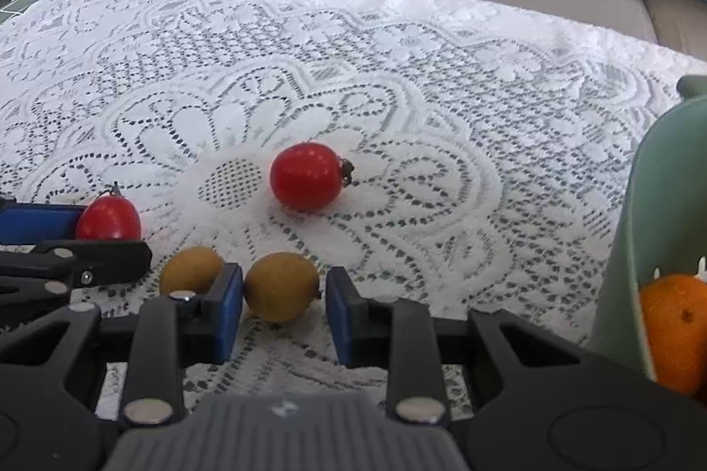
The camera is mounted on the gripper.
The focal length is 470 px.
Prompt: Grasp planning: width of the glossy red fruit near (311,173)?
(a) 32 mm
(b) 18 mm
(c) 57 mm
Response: (a) 32 mm

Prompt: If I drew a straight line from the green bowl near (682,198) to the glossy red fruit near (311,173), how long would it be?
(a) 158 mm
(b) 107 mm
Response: (a) 158 mm

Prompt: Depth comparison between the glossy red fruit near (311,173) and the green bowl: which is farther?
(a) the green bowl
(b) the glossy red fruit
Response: (b) the glossy red fruit

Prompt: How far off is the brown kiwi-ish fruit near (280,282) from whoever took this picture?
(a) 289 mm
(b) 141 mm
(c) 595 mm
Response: (b) 141 mm

